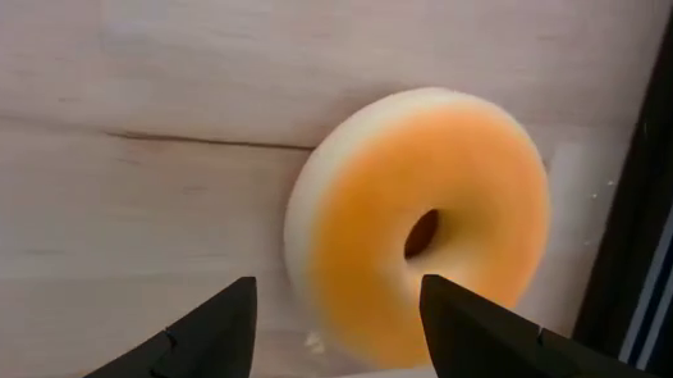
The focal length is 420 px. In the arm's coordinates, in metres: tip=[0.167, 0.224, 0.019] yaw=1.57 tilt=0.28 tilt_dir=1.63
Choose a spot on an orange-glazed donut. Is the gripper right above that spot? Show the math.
Orange-glazed donut: pixel (426, 231)
Going straight down, the gripper lands at: (341, 285)
Offset right in the picture ≈ 0.030 m
Offset up in the picture ≈ 0.011 m
Picture right, in the arm's axes = (cos(yaw), sin(yaw)) = (cos(1.57), sin(1.57)) = (0.001, 1.000)
Picture up, in the arm's axes = (-sin(yaw), cos(yaw)) = (-1.000, 0.001)
Move = offset right × picture right + offset up × picture up = 0.030 × (0.001, 1.000) + 0.011 × (-1.000, 0.001) = (-0.011, 0.030) m
Target = tip + move = (0.167, 0.224) + (-0.011, 0.030) = (0.156, 0.254) m
Length of the move = √((-0.011)² + 0.030²) = 0.032 m
Lined up (within 0.02 m)? 0.032 ≥ 0.02, so no
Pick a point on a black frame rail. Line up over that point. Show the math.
Black frame rail: pixel (657, 244)
Going straight down, the gripper lands at: (341, 285)
Offset right in the picture ≈ 0.135 m
Offset up in the picture ≈ -0.005 m (as if seen from straight overhead; perspective puts the point's pixel above the landing spot)
Picture right, in the arm's axes = (cos(yaw), sin(yaw)) = (cos(1.57), sin(1.57)) = (0.001, 1.000)
Picture up, in the arm's axes = (-sin(yaw), cos(yaw)) = (-1.000, 0.001)
Move = offset right × picture right + offset up × picture up = 0.135 × (0.001, 1.000) + (-0.005) × (-1.000, 0.001) = (0.005, 0.135) m
Target = tip + move = (0.167, 0.224) + (0.005, 0.135) = (0.172, 0.359) m
Length of the move = √(0.005² + 0.135²) = 0.135 m
Lined up before moving (within 0.02 m)? 0.135 ≥ 0.02, so no
